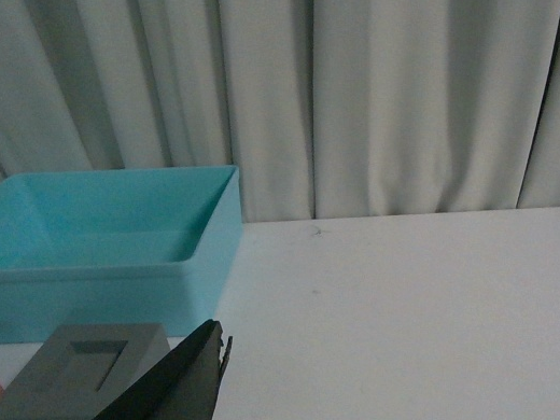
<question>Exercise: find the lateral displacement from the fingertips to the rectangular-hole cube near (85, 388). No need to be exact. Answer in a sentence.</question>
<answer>To be in line with the rectangular-hole cube near (85, 388), the fingertips should slide 202 millimetres left.</answer>
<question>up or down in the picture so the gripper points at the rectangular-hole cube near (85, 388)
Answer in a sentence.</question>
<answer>Going by the hand-eye camera, the hand must shift toward the rectangular-hole cube near (85, 388) down.</answer>
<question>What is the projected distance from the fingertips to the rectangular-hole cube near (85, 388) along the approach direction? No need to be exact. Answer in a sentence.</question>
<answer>Only counting the approach direction, the rectangular-hole cube near (85, 388) is forward of the fingertip plane by 139 millimetres.</answer>
